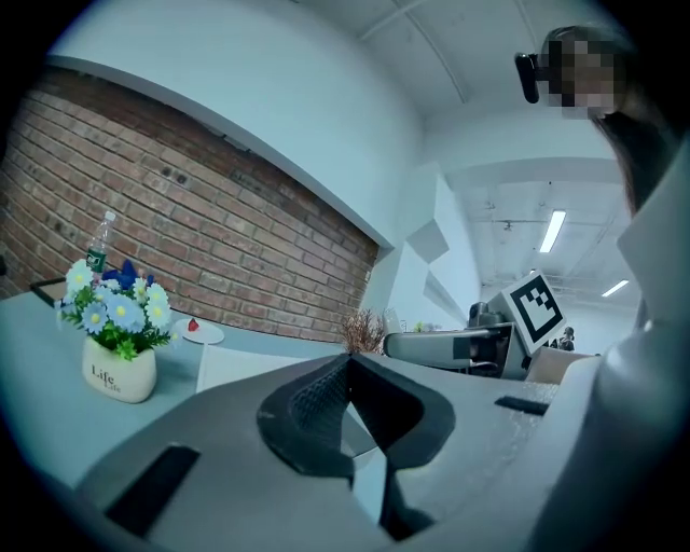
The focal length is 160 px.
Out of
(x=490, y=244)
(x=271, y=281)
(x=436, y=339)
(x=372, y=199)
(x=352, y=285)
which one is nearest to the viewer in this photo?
(x=436, y=339)

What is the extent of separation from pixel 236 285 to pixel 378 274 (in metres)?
0.787

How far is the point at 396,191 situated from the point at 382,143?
32.6cm

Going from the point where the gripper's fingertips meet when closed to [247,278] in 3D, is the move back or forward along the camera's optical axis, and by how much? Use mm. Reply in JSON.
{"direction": "forward", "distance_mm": 484}

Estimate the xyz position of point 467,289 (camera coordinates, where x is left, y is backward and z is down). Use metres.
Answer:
(-2.282, -2.661, 0.278)

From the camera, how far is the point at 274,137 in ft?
1.544

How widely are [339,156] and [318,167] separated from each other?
0.148 meters

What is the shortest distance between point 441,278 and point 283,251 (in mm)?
1558

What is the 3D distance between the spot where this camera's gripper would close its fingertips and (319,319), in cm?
76.3

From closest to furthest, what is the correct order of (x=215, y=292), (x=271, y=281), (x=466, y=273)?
(x=215, y=292), (x=271, y=281), (x=466, y=273)

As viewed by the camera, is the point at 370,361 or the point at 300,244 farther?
the point at 300,244

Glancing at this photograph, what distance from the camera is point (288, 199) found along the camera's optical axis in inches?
26.50

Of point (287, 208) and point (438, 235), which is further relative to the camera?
point (438, 235)

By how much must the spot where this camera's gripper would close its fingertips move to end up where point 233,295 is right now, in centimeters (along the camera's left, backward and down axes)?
(44.7, -45.0, 2.9)

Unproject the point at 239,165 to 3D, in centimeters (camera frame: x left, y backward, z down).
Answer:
(42.8, -51.6, -44.2)

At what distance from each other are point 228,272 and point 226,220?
197mm

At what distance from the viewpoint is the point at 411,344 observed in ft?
0.458

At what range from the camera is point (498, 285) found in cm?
403.0

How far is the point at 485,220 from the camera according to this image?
7.597 feet

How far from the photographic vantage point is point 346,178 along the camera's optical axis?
0.710 metres

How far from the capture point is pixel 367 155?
789mm

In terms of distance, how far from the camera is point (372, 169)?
82.5cm

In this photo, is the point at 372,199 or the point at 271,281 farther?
the point at 372,199

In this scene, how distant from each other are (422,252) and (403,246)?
23.2 centimetres

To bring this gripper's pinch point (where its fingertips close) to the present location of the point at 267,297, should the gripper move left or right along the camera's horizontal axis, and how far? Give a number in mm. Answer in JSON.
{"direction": "left", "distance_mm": 342}

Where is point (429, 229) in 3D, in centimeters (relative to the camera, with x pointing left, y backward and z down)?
(-51.7, -93.0, -28.4)

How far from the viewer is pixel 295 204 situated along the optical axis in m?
0.699
